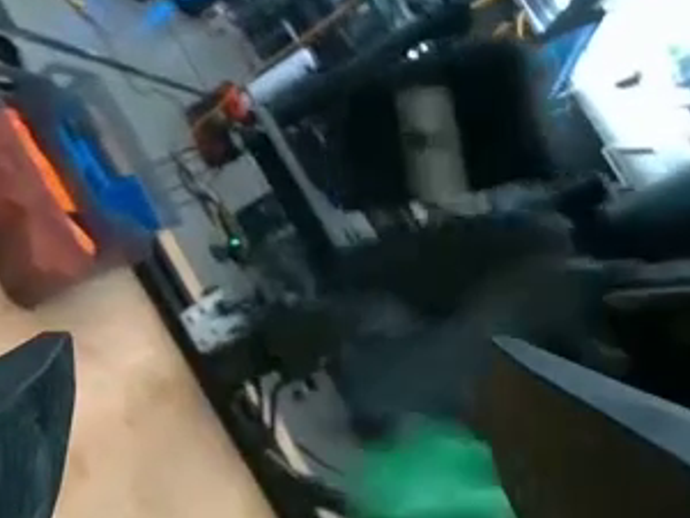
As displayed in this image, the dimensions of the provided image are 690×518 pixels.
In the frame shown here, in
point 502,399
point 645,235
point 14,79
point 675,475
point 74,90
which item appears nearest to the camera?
point 675,475

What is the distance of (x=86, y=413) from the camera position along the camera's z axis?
591 mm

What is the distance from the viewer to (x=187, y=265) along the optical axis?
942 mm

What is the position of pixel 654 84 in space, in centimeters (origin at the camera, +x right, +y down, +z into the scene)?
(182.3, -105.8, 488.1)

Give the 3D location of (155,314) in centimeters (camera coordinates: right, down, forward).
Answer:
(-21.2, 6.2, 81.3)

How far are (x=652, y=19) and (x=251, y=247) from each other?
107.04 inches

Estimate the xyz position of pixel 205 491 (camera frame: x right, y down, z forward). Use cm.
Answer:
(-13.6, 22.6, 71.6)

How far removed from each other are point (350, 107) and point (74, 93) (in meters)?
0.623

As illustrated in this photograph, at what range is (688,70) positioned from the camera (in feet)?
15.454

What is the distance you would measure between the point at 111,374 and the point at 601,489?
0.631 m

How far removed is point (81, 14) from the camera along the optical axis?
3858 millimetres

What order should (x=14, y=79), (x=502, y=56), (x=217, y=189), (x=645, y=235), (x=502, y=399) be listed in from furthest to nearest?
(x=217, y=189)
(x=14, y=79)
(x=645, y=235)
(x=502, y=56)
(x=502, y=399)

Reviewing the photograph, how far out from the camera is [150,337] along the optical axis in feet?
2.544

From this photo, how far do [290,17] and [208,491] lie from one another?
4713 millimetres

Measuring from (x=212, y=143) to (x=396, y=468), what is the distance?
4239 millimetres

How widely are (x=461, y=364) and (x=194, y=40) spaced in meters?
5.435

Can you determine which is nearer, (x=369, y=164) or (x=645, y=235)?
(x=369, y=164)

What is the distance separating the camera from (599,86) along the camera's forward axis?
196.83 inches

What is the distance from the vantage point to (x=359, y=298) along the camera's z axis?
0.204 metres

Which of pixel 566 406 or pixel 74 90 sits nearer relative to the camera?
pixel 566 406

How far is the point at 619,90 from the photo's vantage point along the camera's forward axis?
4.970 meters

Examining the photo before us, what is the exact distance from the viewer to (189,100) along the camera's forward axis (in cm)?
487.0

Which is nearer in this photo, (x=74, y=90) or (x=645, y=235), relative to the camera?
(x=645, y=235)
